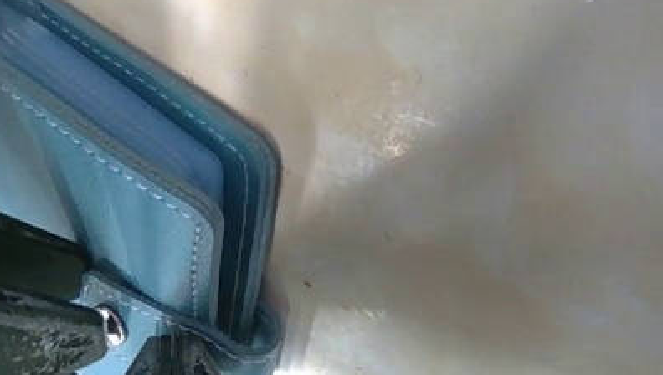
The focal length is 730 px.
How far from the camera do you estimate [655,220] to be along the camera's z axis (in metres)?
0.08

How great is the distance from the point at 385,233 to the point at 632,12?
0.153 ft

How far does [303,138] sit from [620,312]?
1.86 inches

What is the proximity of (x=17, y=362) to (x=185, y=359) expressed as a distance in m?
0.04

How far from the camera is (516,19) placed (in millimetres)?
79

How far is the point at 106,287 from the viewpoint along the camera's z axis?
147 millimetres

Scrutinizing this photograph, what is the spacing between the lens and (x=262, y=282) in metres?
0.14

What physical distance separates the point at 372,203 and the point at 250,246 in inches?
1.11

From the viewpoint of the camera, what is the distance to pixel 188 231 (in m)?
0.12

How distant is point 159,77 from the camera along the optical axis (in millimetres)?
121

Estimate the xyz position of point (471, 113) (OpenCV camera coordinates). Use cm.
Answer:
(1.5, -0.8, 8.8)

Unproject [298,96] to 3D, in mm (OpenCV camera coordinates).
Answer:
(-5, -13, 105)

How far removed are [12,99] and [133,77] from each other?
23 mm

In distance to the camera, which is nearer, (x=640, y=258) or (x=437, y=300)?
(x=640, y=258)

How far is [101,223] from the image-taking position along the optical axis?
0.438 feet

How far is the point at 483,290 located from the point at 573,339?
0.01 metres

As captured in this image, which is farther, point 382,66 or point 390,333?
point 390,333

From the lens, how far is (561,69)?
7.9 cm

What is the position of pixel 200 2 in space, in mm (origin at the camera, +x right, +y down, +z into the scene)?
(-20, -27, 108)

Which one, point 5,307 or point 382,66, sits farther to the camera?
point 5,307

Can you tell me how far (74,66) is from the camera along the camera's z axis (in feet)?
0.42
